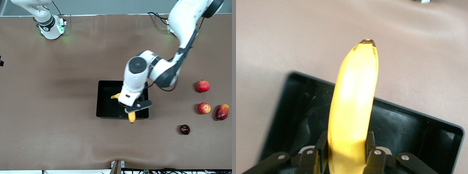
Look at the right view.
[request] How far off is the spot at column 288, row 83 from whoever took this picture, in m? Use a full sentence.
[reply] From the lens, the spot at column 288, row 83 is about 0.256 m away.
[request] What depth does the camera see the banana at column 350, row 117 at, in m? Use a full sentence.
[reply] Judging by eye, the banana at column 350, row 117 is 0.125 m from the camera.
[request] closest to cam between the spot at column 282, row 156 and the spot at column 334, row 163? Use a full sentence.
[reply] Between the spot at column 334, row 163 and the spot at column 282, row 156, the nearer to the camera turns out to be the spot at column 282, row 156.
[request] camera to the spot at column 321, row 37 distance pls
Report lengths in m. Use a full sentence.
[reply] The range from the camera to the spot at column 321, row 37 is 0.355 m.
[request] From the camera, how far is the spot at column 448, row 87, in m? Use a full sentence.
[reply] The distance from the camera to the spot at column 448, row 87 is 0.364 m.
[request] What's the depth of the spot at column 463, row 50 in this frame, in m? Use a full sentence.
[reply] The spot at column 463, row 50 sits 0.368 m from the camera.
